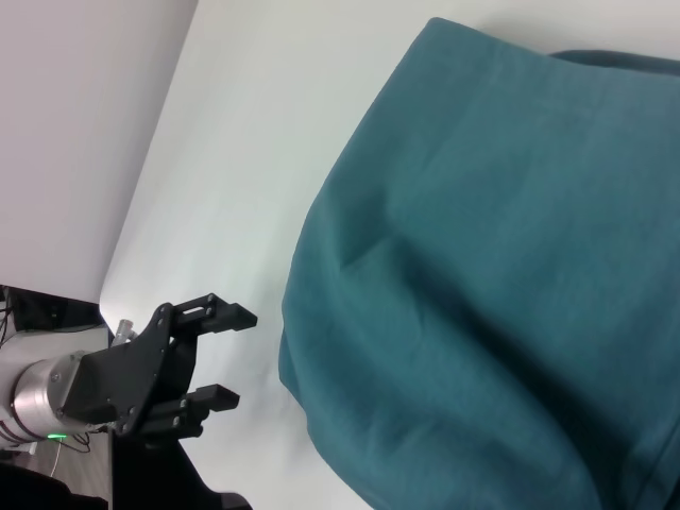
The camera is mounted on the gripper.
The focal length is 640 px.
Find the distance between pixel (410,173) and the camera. roughly 13.8 in
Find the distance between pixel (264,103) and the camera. roughly 22.6 in
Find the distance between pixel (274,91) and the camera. roughly 22.1 in
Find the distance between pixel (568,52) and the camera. roughly 12.5 in
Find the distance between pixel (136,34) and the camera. roughly 31.3 in
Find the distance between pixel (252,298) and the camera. roughly 19.8 in
